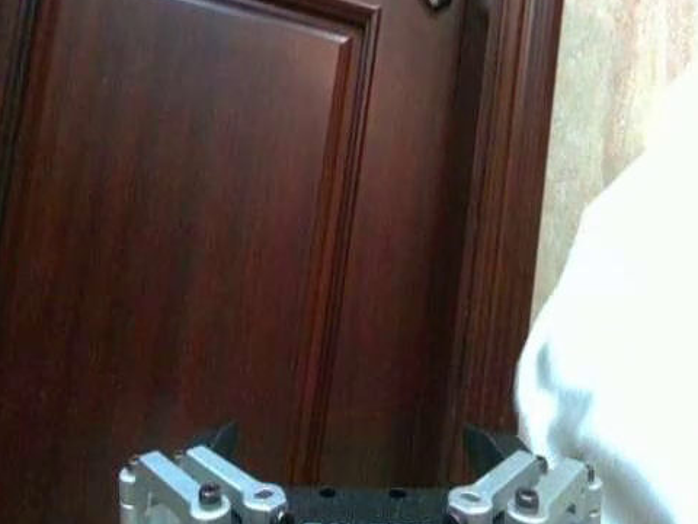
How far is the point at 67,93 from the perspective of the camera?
56.5 centimetres

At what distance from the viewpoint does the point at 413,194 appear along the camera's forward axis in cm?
61.9

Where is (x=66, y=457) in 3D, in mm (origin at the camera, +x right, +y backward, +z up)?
(-337, -540, -175)

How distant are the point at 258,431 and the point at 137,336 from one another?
171 millimetres

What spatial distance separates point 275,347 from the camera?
0.585 m

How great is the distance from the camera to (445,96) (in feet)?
2.074

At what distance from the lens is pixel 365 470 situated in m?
0.587

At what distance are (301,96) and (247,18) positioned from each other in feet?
0.337

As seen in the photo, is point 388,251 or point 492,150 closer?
point 492,150

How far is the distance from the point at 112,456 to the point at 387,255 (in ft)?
1.259

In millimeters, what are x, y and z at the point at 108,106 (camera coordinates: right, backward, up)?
(-298, -572, 144)

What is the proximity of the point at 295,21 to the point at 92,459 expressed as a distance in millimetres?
480

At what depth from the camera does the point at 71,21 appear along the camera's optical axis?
0.573 m

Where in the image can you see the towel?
[671, 360]

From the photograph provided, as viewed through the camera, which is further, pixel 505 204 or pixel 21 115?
pixel 21 115

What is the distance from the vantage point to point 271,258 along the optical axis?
0.591 meters

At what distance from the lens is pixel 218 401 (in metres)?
0.571

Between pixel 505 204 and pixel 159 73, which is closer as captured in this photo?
pixel 505 204
